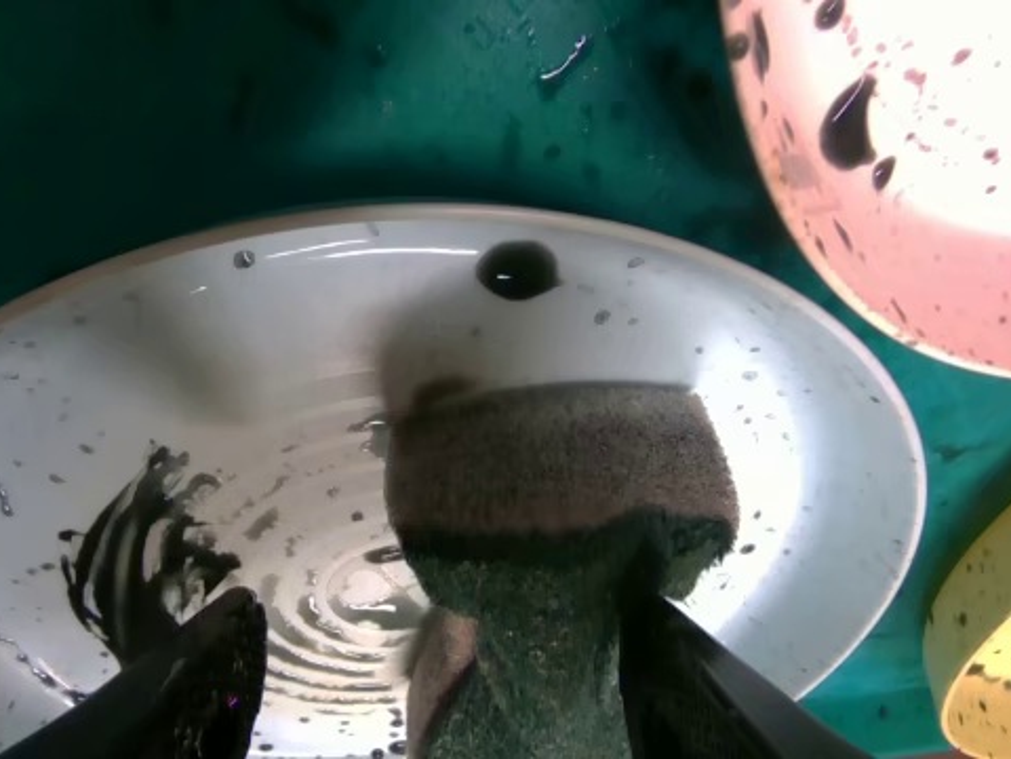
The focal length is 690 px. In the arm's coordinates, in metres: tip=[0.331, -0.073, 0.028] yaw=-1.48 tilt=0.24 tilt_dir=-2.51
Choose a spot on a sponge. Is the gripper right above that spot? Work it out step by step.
Sponge: at (559, 496)
Spot straight below the gripper: (419, 472)
Offset right in the picture ≈ 0.016 m
Offset up in the picture ≈ 0.019 m, ignoring height (the point only appears below the landing spot because of the viewpoint)
Picture right, in the arm's axes = (cos(yaw), sin(yaw)) = (cos(-1.48), sin(-1.48)) = (0.091, -0.996)
Picture up, in the arm's axes = (-sin(yaw), cos(yaw)) = (0.996, 0.091)
Move = offset right × picture right + offset up × picture up = 0.016 × (0.091, -0.996) + 0.019 × (0.996, 0.091) = (0.020, -0.014) m
Target = tip + move = (0.331, -0.073) + (0.020, -0.014) = (0.351, -0.087) m
Length of the move = √(0.020² + (-0.014)²) = 0.024 m
Lined up (within 0.02 m)? 0.024 ≥ 0.02, so no
